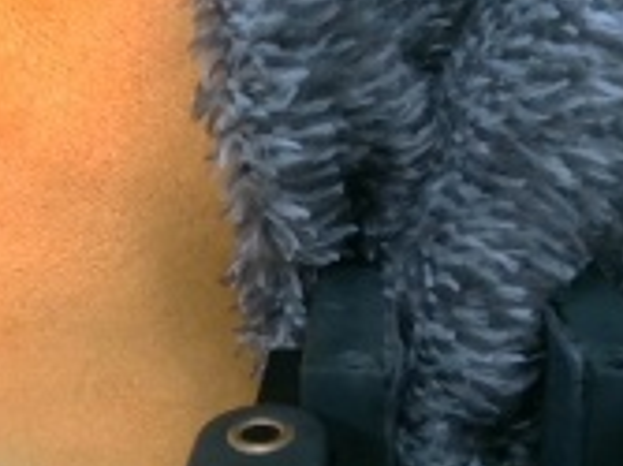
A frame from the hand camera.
### Is the spot at pixel (311,423) more distant from the camera than 10 centimetres?
Nope.

### Estimate, in the real 3D scene, the distance from the spot at pixel (330,329) to the spot at pixel (557,132). Give it in cm. Number only.
3.1

### If you measured straight from the spot at pixel (520,184) to the spot at pixel (359,162) with a ruler, what would you get? Give it in cm. Number only.
1.8

### Estimate depth: the spot at pixel (359,162). Give it in cm. Number only.
8.9

